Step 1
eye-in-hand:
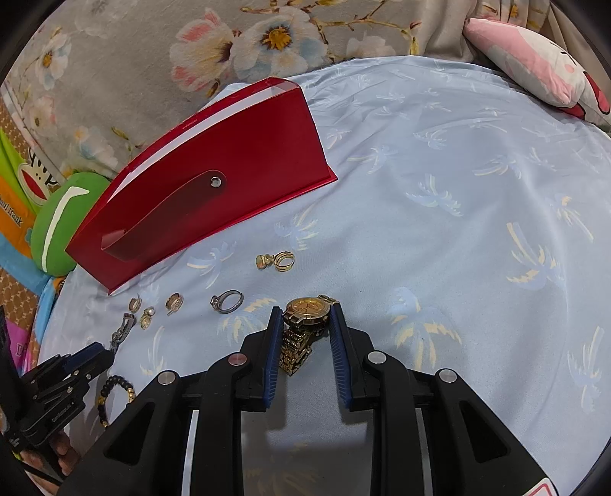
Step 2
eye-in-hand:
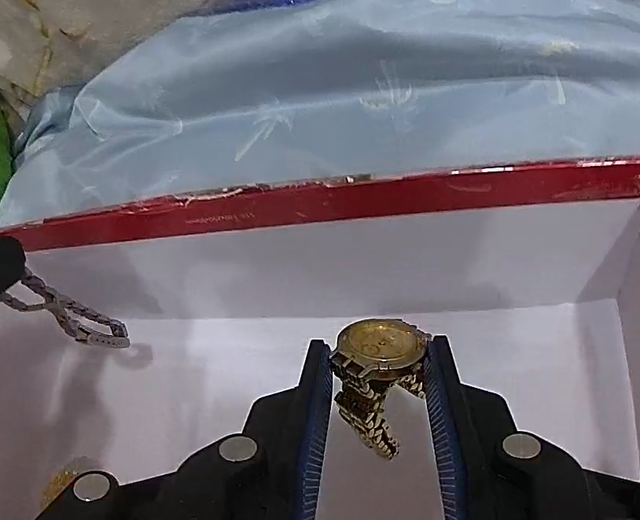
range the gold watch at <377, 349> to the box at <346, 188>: 6 cm
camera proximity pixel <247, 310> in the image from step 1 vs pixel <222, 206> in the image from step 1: Pixel <247, 310> in the image from step 1
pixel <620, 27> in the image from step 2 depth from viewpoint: 20 cm
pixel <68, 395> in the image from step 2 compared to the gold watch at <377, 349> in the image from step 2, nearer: The gold watch at <377, 349> in the image from step 2
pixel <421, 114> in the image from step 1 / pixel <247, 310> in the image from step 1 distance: 32 cm
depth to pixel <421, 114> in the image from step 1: 25 cm
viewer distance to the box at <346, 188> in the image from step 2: 16 cm
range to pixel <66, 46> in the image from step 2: 38 cm
